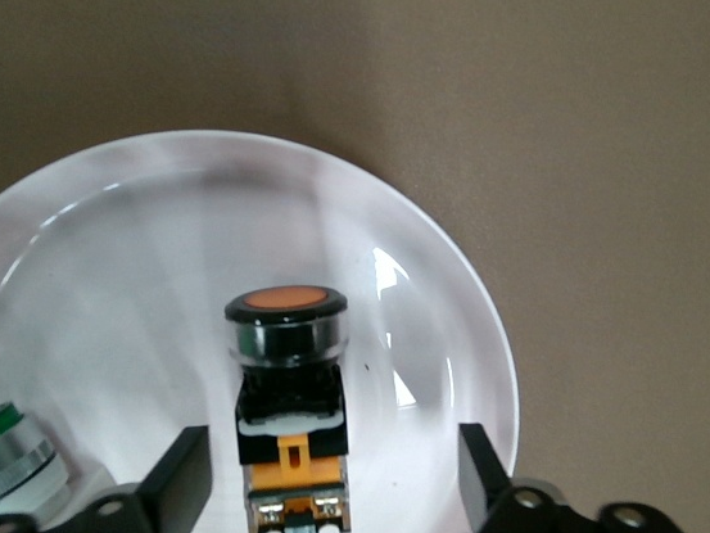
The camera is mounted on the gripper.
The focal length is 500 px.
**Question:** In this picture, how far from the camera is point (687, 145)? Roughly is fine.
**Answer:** 164 millimeters

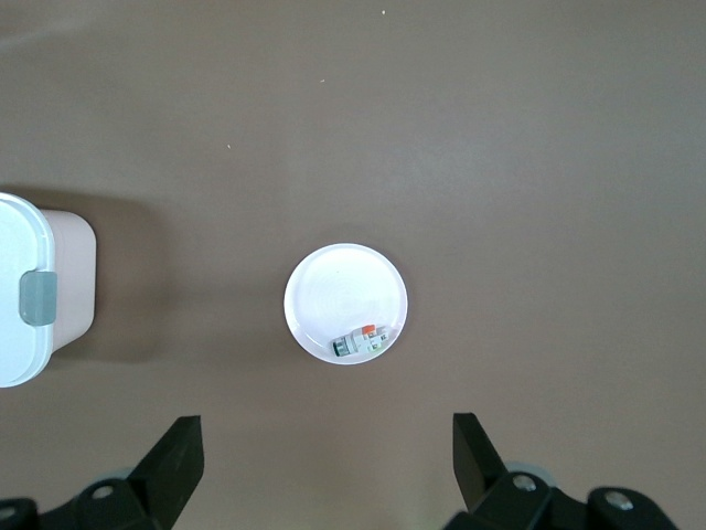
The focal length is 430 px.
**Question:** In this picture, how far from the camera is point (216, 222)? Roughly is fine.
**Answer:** 645 millimeters

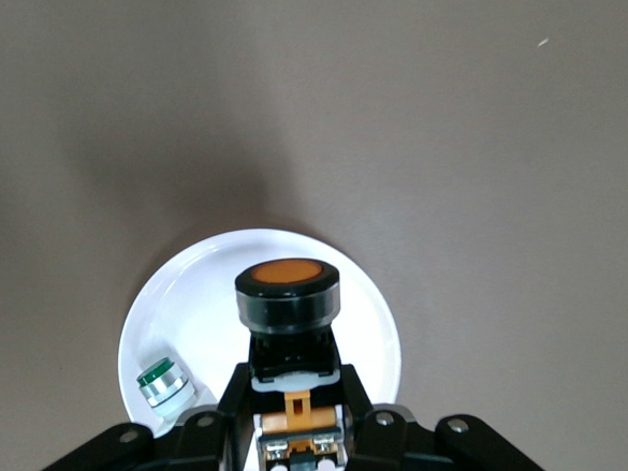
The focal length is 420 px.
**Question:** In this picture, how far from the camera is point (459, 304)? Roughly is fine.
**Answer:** 294 millimeters

